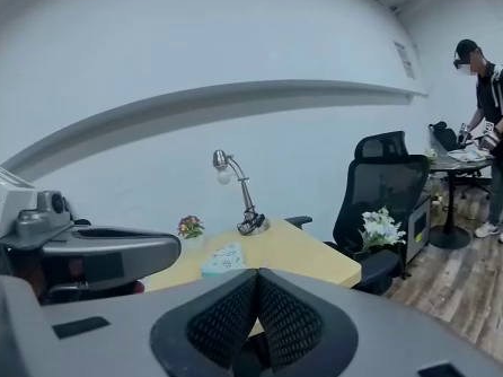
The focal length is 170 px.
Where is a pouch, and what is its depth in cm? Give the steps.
Position in the image: (223, 260)
Endpoints: (200, 266), (243, 254)
Size in the image = sqrt((243 - 200)**2 + (266 - 254)**2) = 45 px
Physical size ~ 12.9 cm
Distance from the camera = focal length * physical size / size in the image = 170 * 12.9 / 45 = 48.7 cm
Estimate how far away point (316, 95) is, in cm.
125.0
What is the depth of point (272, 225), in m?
0.80
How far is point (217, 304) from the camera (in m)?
0.07
